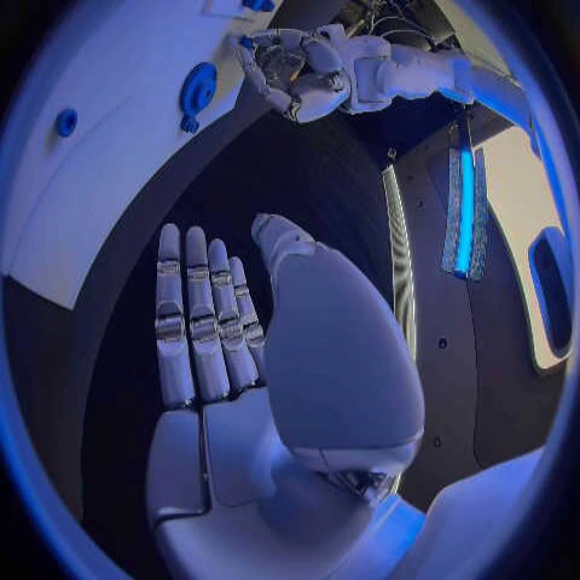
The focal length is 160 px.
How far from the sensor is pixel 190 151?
8.46 inches

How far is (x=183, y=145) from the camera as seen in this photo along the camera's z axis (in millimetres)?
182

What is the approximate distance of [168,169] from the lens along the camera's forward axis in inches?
7.30

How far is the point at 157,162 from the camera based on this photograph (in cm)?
14.7

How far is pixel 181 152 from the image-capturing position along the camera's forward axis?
19.3cm

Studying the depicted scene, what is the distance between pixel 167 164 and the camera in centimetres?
17.5

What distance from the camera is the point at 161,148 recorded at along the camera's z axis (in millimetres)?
138
